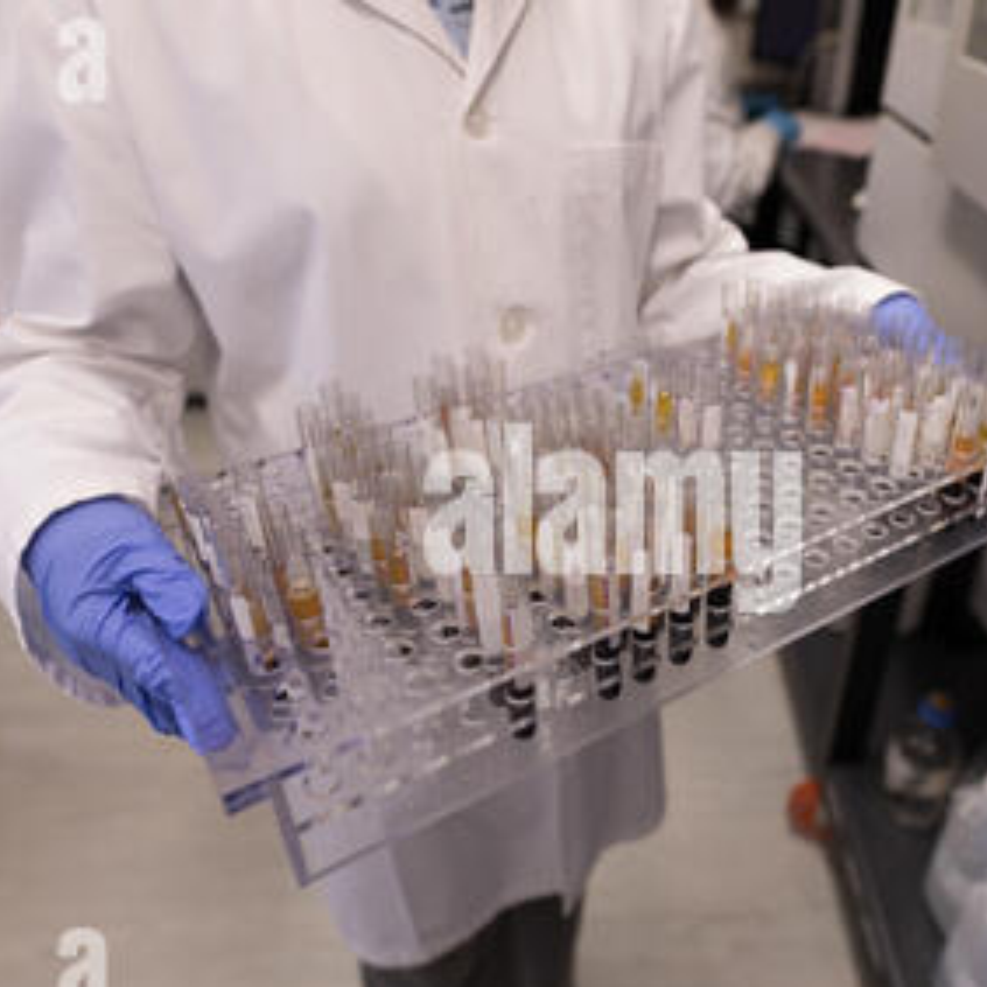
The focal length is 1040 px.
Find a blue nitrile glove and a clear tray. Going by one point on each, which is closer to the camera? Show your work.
Blue nitrile glove: at (131, 614), depth ≈ 52.5 cm
Clear tray: at (579, 677), depth ≈ 58.1 cm
Depths: 52.5 < 58.1
Closer to the camera: blue nitrile glove
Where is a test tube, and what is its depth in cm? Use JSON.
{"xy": [519, 659], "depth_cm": 53.7}
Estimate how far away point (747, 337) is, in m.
0.777
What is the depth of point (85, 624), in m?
0.521
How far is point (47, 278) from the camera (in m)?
0.608
